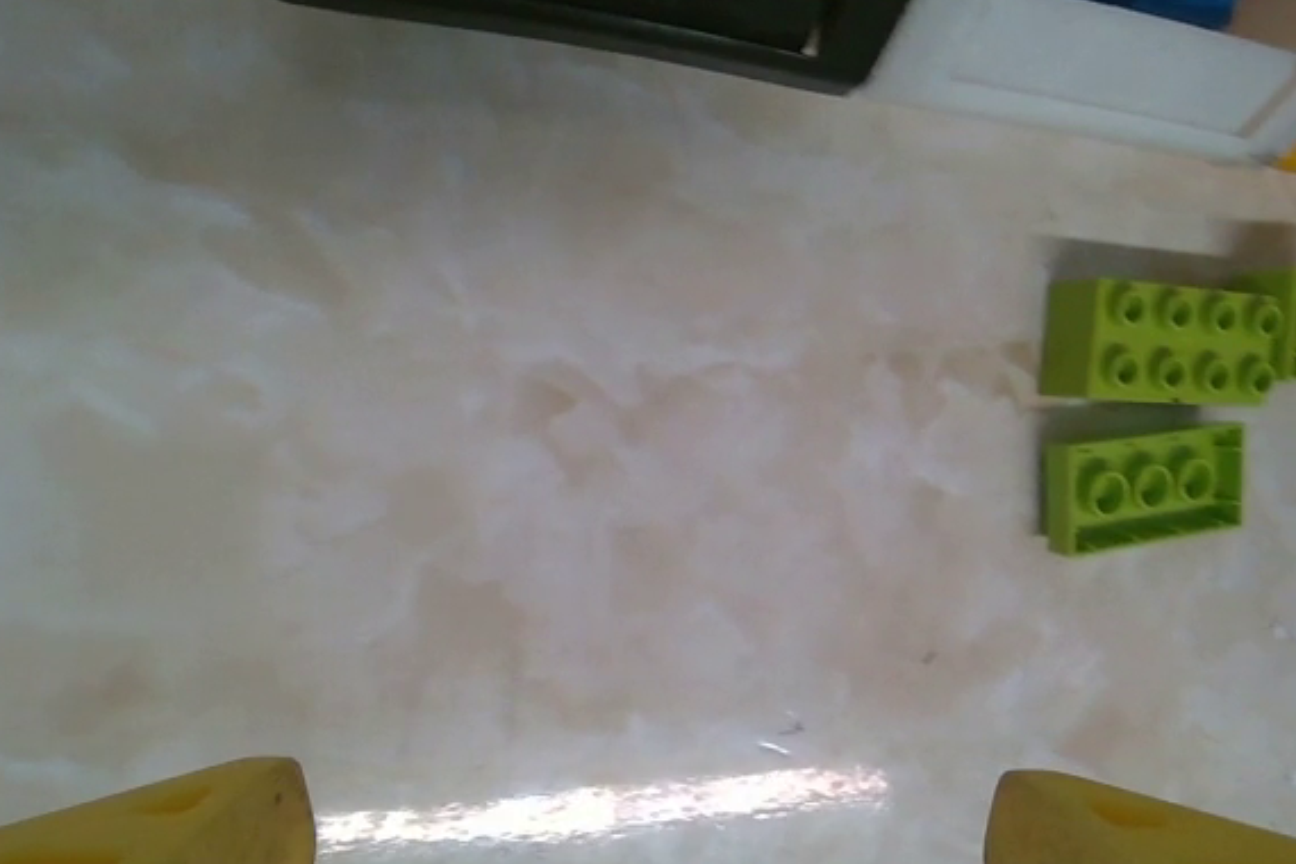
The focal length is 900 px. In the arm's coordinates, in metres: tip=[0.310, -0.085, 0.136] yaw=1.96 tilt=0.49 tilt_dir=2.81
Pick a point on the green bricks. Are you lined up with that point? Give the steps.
Green bricks: pixel (1158, 339)
Where the gripper would land: (474, 583)
Error right in the image ~ 0.178 m
Error up in the image ~ 0.060 m
Image right, in the arm's axes = (cos(yaw), sin(yaw)) = (cos(1.96), sin(1.96)) = (-0.379, 0.925)
Image up, in the arm's axes = (-sin(yaw), cos(yaw)) = (-0.925, -0.379)
Move = error right * image right + error up * image up = 0.178 * (-0.379, 0.925) + 0.060 * (-0.925, -0.379) = (-0.123, 0.142) m
Goal = tip + move = (0.310, -0.085) + (-0.123, 0.142) = (0.187, 0.057) m
Length of the move = sqrt((-0.123)**2 + 0.142**2) = 0.188 m
Lined up (within 0.02 m)? 0.188 >= 0.02, so no
